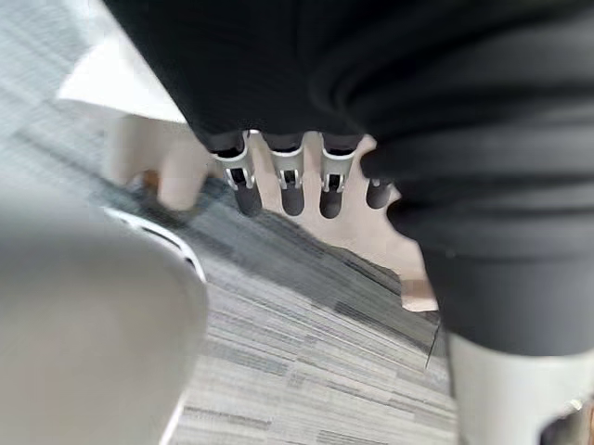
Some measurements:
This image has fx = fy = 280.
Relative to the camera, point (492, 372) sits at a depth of 2.8 inches.
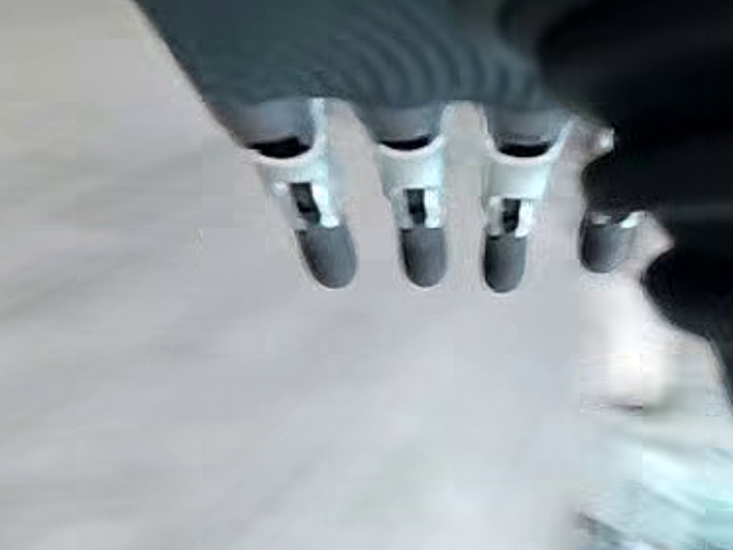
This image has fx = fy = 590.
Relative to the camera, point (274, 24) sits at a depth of 3.2 inches.
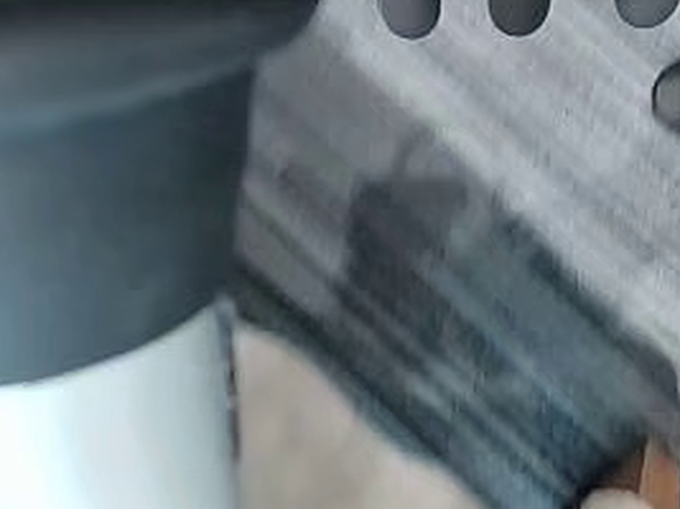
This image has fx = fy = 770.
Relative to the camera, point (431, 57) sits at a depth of 24.0 inches.
